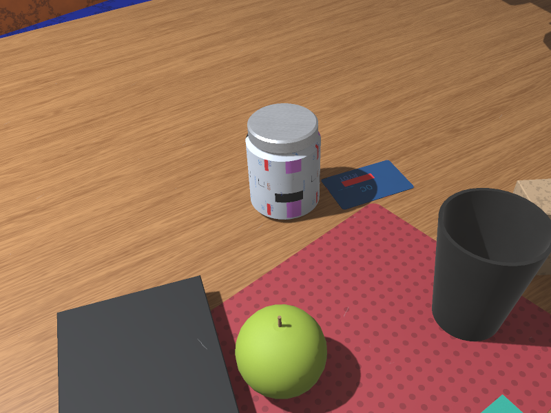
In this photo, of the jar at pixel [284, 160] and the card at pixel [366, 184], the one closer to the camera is the jar.
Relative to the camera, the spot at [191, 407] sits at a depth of 36.9 cm.
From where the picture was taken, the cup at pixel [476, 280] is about 36.9 cm away.
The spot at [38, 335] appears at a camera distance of 44.7 cm.
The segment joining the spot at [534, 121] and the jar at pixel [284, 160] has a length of 35.9 cm.
